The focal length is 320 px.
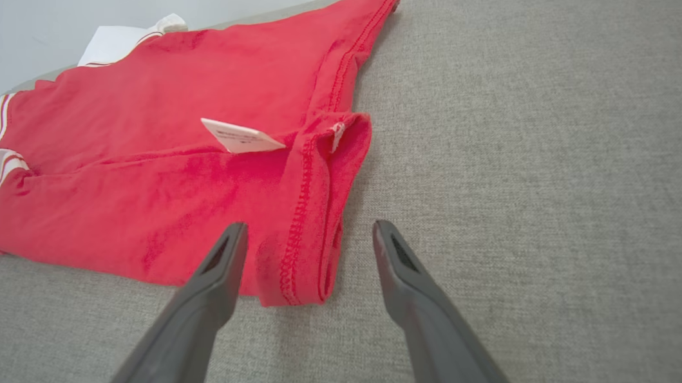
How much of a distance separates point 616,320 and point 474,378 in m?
0.077

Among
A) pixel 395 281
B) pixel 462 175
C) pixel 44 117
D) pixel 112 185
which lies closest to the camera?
pixel 395 281

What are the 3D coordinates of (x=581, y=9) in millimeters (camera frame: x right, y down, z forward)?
(151, -114, 212)

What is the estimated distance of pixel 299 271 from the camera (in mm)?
118

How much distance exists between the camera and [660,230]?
11.6 centimetres

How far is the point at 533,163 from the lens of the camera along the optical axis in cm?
14.3

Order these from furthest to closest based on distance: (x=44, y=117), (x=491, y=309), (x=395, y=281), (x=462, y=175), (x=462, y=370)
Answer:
(x=44, y=117)
(x=462, y=175)
(x=491, y=309)
(x=395, y=281)
(x=462, y=370)

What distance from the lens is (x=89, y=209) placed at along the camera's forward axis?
0.174 meters

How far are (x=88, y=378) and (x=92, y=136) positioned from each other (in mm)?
184

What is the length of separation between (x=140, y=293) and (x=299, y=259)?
0.301ft

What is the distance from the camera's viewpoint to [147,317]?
0.445 ft

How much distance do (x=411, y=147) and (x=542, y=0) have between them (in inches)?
6.43

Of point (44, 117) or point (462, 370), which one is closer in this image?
point (462, 370)

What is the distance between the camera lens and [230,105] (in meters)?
0.208

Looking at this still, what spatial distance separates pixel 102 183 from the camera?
0.592 ft

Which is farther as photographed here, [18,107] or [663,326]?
[18,107]

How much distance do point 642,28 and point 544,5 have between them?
2.34 inches

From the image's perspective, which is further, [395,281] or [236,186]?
[236,186]

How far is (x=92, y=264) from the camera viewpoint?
0.158 m

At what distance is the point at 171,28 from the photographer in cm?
35.3

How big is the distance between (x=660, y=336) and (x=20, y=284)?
30.5 cm

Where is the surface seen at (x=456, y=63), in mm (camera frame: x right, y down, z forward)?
(68, -76, 199)

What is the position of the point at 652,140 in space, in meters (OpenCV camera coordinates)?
(0.132, -0.022, 0.139)
